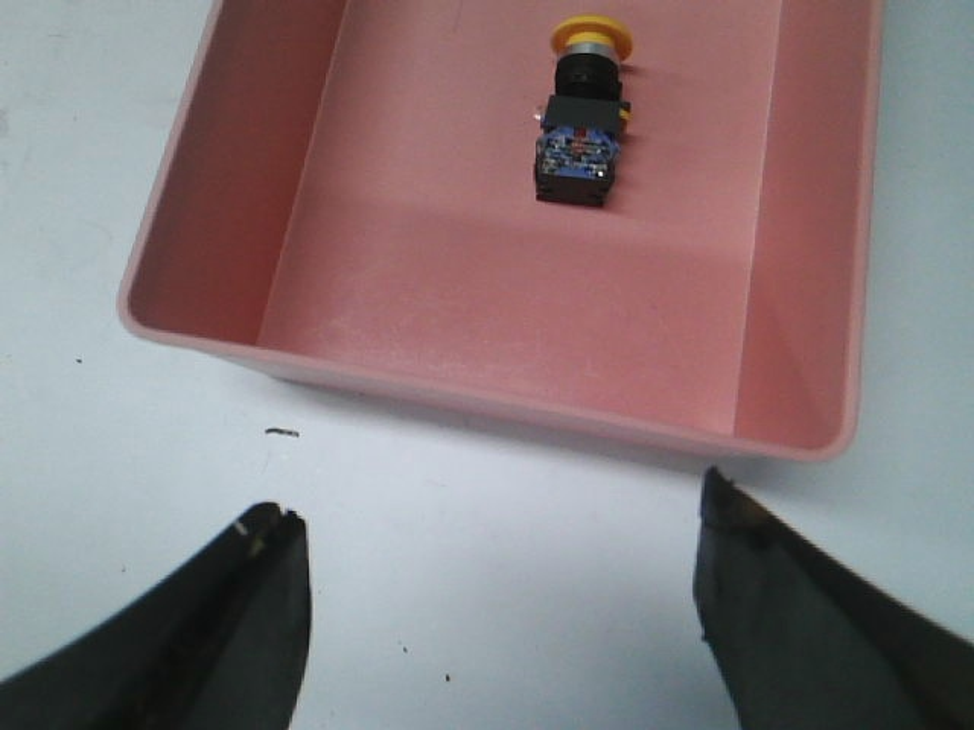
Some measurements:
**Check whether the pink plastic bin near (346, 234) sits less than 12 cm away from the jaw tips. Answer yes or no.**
no

